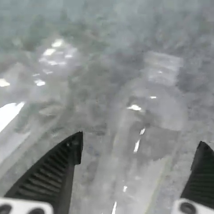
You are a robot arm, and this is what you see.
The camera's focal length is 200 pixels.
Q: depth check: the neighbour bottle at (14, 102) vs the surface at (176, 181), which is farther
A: the surface at (176, 181)
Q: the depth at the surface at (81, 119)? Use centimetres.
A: approx. 14.0 cm
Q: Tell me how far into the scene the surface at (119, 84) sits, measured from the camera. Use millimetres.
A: approx. 133 mm
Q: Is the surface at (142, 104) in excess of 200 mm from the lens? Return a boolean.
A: false
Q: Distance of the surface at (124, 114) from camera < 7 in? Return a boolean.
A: true
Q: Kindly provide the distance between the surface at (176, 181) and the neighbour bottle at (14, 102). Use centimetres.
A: approx. 13.8 cm
